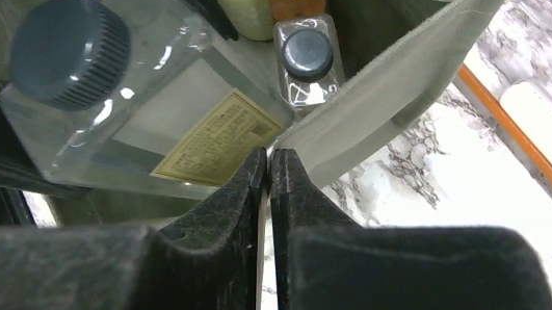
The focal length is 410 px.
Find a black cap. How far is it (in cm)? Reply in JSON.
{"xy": [71, 45], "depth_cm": 11.6}
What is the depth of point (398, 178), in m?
0.422
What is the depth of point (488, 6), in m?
0.163
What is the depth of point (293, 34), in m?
0.286
